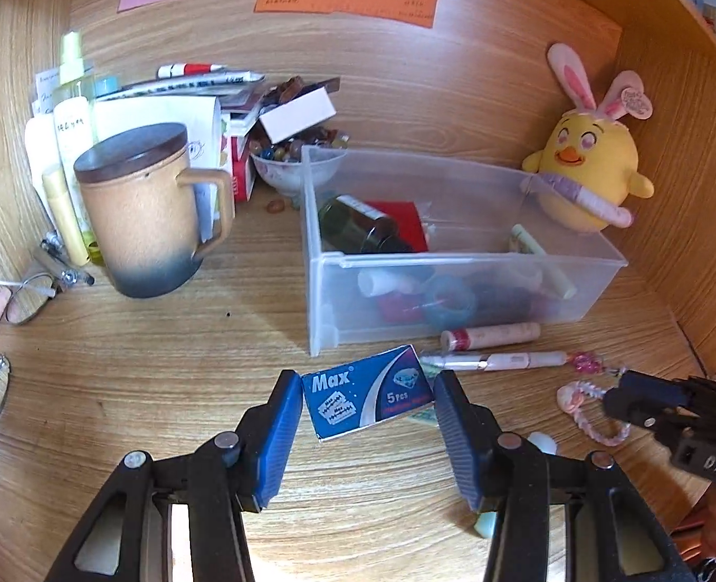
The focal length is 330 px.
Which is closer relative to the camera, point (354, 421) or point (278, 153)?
point (354, 421)

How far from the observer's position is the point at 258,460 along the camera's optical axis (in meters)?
0.070

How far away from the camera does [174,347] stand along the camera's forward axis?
19.2 centimetres

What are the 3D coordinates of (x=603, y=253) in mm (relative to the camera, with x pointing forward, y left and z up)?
(228, -219, 35)

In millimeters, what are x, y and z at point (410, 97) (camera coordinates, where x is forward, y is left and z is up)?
(356, -65, 247)

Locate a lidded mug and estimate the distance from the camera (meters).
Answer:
[148, 215], 0.174 meters

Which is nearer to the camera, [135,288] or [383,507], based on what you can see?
[383,507]

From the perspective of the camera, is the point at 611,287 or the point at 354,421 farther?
the point at 611,287

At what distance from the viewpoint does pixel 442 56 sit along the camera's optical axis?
319 millimetres

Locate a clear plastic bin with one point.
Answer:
[453, 260]

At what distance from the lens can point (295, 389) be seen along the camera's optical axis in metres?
0.108

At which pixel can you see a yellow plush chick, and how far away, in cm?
(588, 166), 30.7 cm

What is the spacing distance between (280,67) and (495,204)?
29.7 centimetres

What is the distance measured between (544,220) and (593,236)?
0.239ft

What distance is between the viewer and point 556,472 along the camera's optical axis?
62mm

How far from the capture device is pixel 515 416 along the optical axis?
18.1cm

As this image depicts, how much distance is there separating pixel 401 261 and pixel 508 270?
2.90 inches

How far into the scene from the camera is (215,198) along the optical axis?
272mm

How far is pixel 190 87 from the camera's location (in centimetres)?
21.6

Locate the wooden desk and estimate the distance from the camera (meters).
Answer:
(158,368), 0.179 meters

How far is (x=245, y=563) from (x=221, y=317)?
0.632 feet
